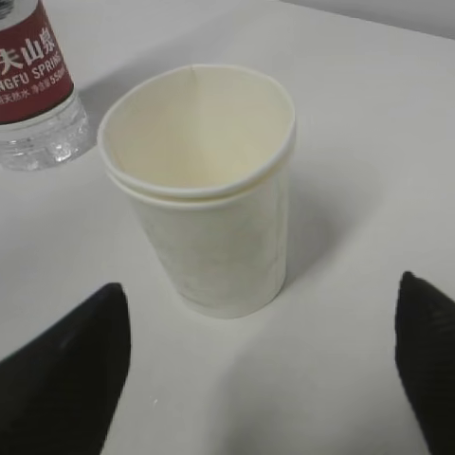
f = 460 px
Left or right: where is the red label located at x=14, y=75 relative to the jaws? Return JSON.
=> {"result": "left"}
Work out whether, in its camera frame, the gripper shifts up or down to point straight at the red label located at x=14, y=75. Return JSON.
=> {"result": "up"}
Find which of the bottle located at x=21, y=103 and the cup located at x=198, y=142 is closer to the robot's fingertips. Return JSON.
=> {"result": "cup"}
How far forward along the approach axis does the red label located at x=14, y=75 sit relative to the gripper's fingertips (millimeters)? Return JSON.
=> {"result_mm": 155}
